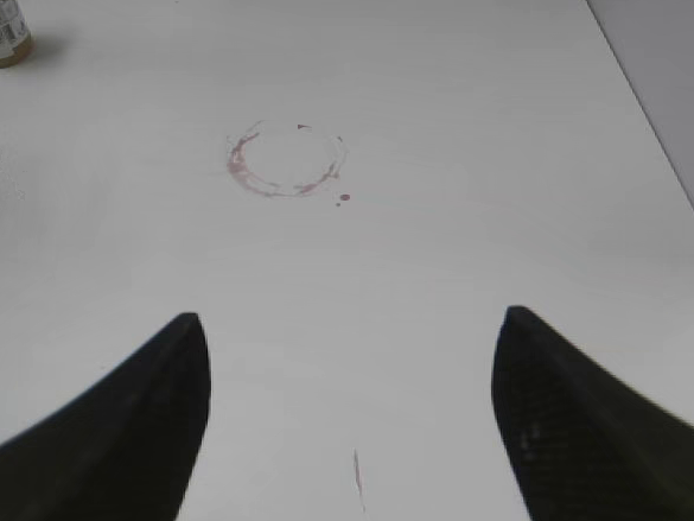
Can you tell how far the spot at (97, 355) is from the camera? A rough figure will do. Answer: Maybe 35 cm.
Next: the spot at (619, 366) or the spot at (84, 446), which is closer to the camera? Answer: That would be the spot at (84, 446).
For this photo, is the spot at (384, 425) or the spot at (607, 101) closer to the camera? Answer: I'd say the spot at (384, 425).
